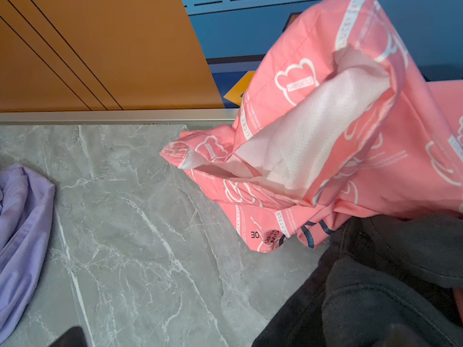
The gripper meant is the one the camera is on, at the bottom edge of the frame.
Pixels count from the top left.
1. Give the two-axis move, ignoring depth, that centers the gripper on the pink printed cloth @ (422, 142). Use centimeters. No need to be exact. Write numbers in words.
Right twelve centimetres / up one centimetre.
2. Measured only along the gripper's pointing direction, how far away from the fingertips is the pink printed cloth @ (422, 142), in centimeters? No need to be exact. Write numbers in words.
Twelve centimetres.
